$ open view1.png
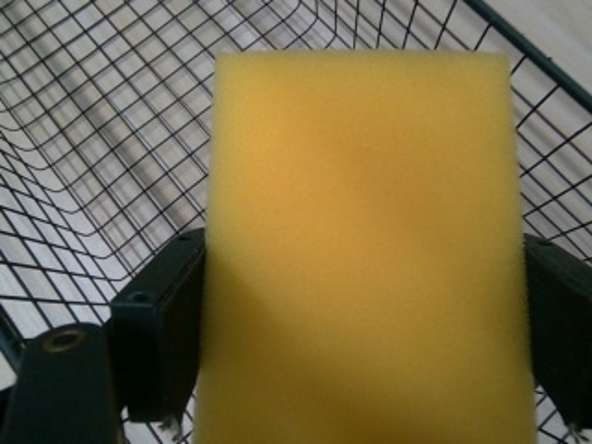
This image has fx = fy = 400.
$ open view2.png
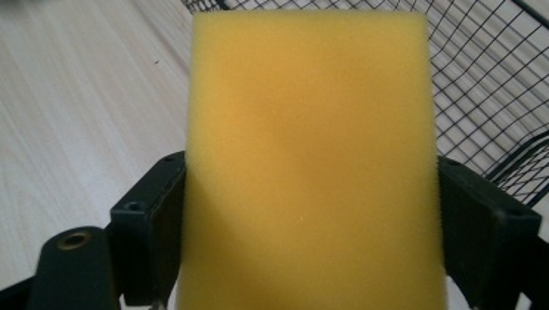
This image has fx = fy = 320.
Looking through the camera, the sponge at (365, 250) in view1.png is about 0.078 metres away.
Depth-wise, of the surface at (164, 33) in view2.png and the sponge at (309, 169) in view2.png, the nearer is the sponge at (309, 169) in view2.png.
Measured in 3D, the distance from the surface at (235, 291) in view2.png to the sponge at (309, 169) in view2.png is 0.034 metres.
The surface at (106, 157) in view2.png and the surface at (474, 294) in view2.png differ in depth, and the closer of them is the surface at (474, 294) in view2.png.
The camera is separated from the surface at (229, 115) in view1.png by 0.082 metres.
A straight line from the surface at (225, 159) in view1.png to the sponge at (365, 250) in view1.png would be 0.033 metres long.
